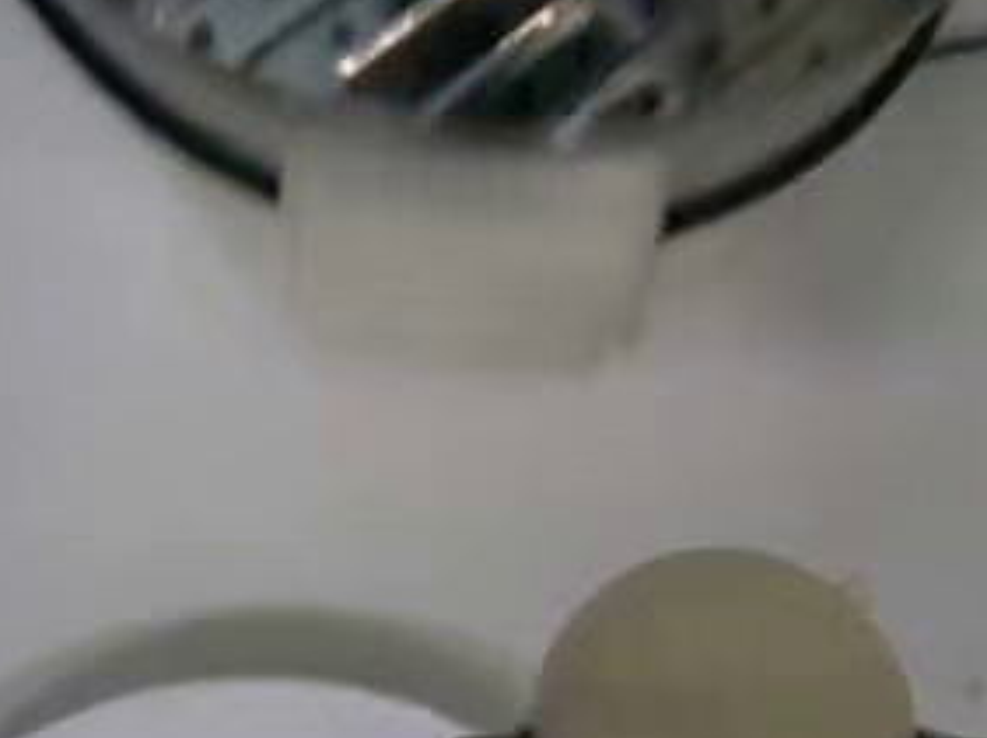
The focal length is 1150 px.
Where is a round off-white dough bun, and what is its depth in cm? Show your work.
Pixel: (719, 722)
Edges: (535, 703), (910, 708)
Span in the image = sqrt((910 - 535)^2 + (708 - 703)^2) = 375 px
True span ≈ 7.4 cm
Depth = focal length * true span / span in the image = 1150 * 7.4 / 375 = 22.7 cm
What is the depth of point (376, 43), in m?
0.316
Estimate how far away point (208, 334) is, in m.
0.442
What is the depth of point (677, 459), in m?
0.461
